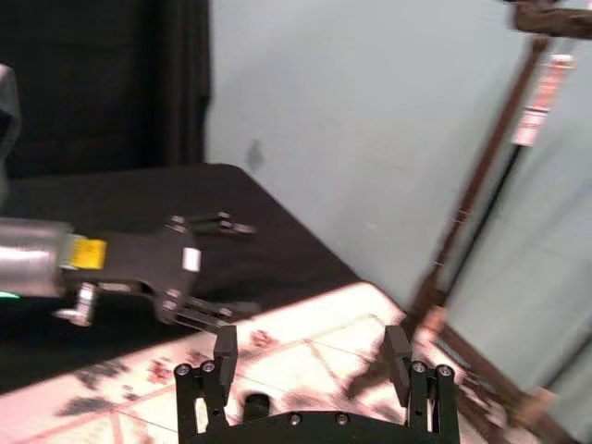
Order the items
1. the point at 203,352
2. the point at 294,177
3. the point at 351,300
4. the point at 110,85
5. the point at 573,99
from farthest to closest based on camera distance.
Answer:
the point at 110,85, the point at 294,177, the point at 351,300, the point at 203,352, the point at 573,99

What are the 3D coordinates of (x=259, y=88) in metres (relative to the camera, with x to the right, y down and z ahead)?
(-0.068, -0.263, 0.716)

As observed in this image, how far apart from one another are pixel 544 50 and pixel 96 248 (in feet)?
1.076

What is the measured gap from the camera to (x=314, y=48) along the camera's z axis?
568 millimetres

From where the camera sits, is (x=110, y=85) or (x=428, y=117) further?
(x=110, y=85)

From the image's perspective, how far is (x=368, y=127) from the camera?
1.640 feet

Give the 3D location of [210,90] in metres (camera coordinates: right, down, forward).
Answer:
(-0.206, -0.326, 0.897)

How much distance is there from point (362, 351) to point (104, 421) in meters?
0.257

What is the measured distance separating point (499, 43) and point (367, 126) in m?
0.184

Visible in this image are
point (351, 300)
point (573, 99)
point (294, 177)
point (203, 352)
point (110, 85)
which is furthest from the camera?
point (110, 85)

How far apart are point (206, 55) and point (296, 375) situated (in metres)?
0.768

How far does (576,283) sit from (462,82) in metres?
0.225

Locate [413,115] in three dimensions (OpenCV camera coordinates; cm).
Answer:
(14.5, -12.9, 43.8)

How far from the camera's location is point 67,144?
31.99 inches

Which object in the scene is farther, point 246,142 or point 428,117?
point 246,142

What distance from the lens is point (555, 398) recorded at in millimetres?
334

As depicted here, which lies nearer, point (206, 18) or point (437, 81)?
point (437, 81)

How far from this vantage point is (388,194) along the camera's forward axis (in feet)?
1.593

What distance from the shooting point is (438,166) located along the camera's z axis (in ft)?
1.378

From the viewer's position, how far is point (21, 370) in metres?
0.329

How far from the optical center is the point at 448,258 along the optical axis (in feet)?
0.956

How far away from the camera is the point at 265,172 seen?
73.8 centimetres

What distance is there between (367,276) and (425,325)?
0.232m
